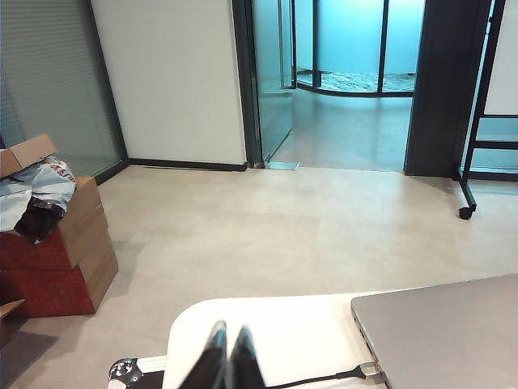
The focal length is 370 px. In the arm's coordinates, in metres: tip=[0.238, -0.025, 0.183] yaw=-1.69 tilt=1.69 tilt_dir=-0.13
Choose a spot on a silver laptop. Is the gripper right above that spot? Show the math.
Silver laptop: pixel (445, 336)
Where the gripper would land: below the image
Offset right in the image ≈ 0.168 m
Offset up in the image ≈ 0.211 m
Image right, in the arm's axes = (cos(yaw), sin(yaw)) = (cos(-1.69), sin(-1.69)) = (-0.119, -0.993)
Image up, in the arm's axes = (-sin(yaw), cos(yaw)) = (0.993, -0.119)
Move = offset right · image right + offset up · image up = 0.168 · (-0.119, -0.993) + 0.211 · (0.993, -0.119) = (0.190, -0.192) m
Target = tip + move = (0.238, -0.025) + (0.190, -0.192) = (0.428, -0.217) m
Length of the move = √(0.190² + (-0.192)²) = 0.270 m
Lined up (within 0.02 m)? 0.270 ≥ 0.02, so no
